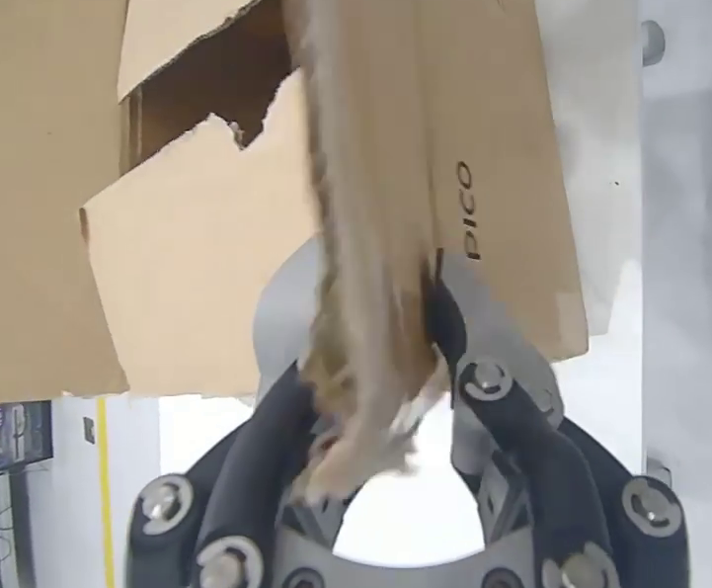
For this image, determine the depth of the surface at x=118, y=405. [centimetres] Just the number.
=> 223
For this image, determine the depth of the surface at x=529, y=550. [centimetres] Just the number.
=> 7
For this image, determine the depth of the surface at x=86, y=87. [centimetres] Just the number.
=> 34
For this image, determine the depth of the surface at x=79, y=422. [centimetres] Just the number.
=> 252
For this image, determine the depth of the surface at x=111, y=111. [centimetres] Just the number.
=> 34
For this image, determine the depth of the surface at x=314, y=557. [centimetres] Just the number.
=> 7
